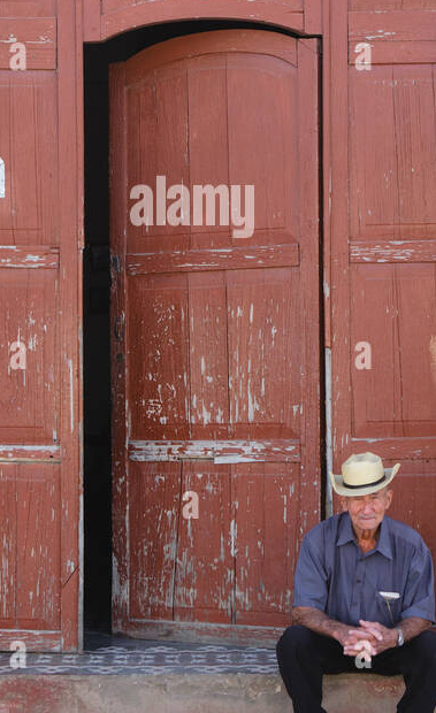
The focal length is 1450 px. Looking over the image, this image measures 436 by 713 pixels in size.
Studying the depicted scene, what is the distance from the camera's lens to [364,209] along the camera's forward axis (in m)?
6.00

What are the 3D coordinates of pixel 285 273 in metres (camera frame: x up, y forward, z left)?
(0.35, 6.09, -0.29)

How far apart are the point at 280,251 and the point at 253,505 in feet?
3.56

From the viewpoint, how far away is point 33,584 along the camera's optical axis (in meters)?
6.08

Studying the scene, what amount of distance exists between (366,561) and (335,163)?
64.3 inches

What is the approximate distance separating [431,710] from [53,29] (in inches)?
121

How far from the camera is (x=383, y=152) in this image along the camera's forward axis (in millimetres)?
5982

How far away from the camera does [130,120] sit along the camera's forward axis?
20.5 feet

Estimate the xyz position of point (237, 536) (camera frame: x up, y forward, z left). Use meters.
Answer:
(-0.76, 6.20, -0.08)

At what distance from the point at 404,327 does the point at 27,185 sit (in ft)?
5.51

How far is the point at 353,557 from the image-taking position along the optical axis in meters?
5.58

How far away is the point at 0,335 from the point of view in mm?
6047

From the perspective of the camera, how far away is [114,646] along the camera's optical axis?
6.22 metres

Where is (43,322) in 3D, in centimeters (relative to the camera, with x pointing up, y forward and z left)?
(14, 603, 73)

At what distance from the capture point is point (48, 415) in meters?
6.06

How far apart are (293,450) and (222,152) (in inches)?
51.1

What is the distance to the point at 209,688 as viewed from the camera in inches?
227

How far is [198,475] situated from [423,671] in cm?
135
